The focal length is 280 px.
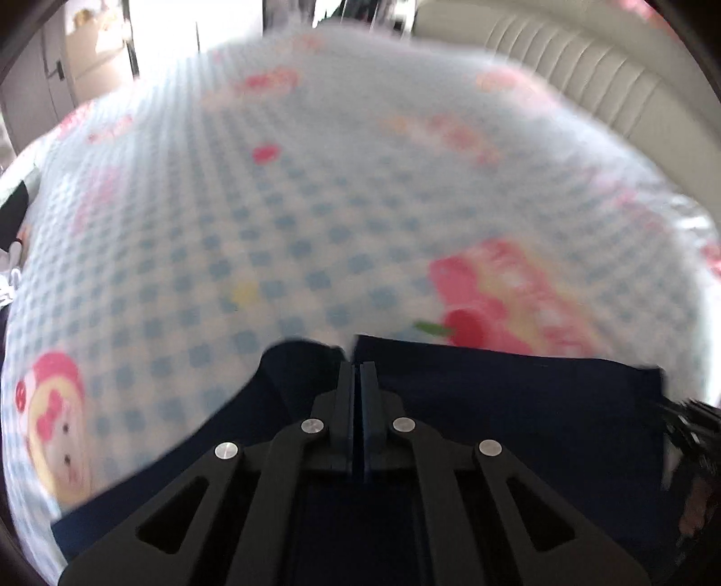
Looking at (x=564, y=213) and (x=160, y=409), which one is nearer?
(x=160, y=409)

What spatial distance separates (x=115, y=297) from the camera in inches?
6.07

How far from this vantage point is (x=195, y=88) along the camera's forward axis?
1.302ft

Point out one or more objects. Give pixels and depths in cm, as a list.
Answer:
- checkered bed (316,217): 20.3 cm

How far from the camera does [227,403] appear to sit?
0.127m

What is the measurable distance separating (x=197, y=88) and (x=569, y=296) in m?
0.719

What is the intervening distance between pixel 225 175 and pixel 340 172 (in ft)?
0.370

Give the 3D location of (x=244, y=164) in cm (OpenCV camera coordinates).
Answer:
(-11.1, -13.7, 24.2)

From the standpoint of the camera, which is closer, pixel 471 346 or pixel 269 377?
pixel 269 377

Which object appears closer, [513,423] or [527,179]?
[513,423]

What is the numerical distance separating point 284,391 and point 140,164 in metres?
0.357

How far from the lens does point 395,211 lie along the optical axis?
212 mm

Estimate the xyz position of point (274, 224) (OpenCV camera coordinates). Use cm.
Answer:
(-5.9, -5.6, 19.7)

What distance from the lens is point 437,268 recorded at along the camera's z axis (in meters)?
0.184

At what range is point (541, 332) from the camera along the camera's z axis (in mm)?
160

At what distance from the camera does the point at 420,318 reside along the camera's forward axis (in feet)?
0.535

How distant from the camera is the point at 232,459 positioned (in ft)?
0.197

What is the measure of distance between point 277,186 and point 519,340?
0.736 ft
